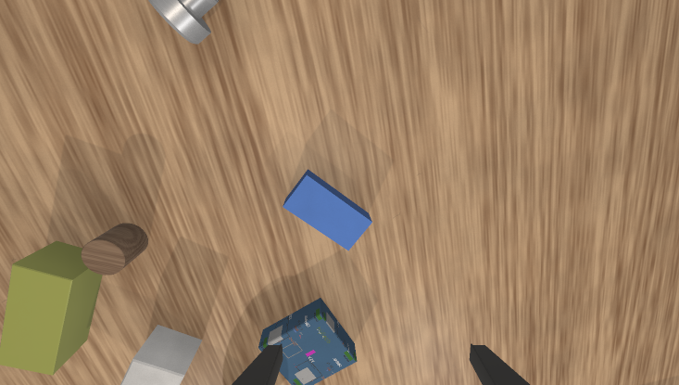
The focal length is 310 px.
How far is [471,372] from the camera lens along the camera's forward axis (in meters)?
0.324

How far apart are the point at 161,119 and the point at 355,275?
20.1 centimetres

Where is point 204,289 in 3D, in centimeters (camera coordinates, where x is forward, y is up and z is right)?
(27.6, -8.7, -12.0)

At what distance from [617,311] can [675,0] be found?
0.964 ft

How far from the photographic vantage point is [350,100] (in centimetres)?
23.7

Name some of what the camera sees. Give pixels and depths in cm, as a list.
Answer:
- bolt [186, 3]: 19.0 cm
- cylinder [114, 249]: 22.6 cm
- box [310, 345]: 27.0 cm
- block [327, 210]: 23.9 cm

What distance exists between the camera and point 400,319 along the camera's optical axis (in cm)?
29.8

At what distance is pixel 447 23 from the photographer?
0.740 feet

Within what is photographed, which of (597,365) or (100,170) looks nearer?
(100,170)

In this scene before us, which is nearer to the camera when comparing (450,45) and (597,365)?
(450,45)

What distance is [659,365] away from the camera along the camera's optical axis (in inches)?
13.41

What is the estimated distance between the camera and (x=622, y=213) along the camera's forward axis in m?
0.279

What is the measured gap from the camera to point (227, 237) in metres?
0.263

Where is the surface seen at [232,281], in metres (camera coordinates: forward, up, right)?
(0.275, -0.079, -0.094)

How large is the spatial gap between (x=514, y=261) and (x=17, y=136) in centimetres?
41.8

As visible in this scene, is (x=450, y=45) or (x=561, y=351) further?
(x=561, y=351)

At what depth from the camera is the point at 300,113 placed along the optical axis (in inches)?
9.37

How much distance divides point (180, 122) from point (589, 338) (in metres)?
0.459
